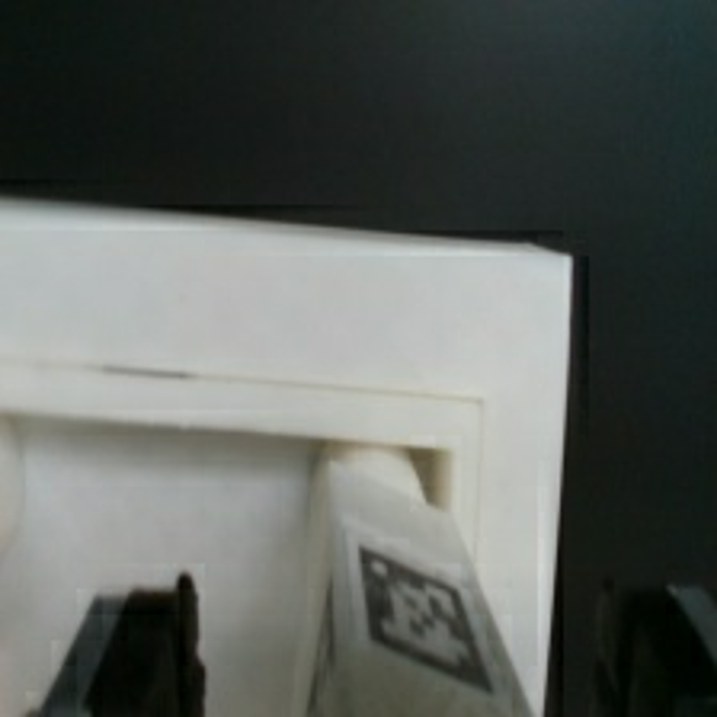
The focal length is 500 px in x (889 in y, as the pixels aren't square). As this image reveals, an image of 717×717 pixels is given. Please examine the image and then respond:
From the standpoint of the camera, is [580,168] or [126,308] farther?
[580,168]

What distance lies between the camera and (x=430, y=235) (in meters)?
0.144

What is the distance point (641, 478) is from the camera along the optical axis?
0.154 meters

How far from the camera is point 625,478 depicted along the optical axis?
15.3cm

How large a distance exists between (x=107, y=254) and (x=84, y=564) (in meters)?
0.061

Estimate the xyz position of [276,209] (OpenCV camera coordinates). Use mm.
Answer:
(-24, -22, 141)

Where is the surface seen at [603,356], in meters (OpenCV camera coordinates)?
(0.070, 0.001, 0.149)

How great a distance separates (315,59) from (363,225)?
0.028m

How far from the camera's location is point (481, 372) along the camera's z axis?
4.64 inches

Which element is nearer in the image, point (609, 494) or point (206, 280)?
point (206, 280)

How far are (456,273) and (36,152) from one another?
0.112m

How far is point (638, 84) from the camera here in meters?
0.142

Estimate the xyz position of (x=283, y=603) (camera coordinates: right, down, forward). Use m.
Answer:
(-0.024, 0.041, 0.148)

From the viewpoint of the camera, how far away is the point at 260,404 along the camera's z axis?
4.56 inches

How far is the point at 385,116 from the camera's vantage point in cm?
14.0

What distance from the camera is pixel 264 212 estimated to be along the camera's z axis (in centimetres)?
14.1

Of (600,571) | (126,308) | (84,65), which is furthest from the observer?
(600,571)

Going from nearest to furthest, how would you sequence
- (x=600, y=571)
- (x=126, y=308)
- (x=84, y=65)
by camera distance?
1. (x=126, y=308)
2. (x=84, y=65)
3. (x=600, y=571)

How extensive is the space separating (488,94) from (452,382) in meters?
0.052

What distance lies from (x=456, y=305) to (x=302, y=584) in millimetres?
67

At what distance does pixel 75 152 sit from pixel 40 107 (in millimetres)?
11

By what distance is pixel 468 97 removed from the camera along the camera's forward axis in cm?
14.0
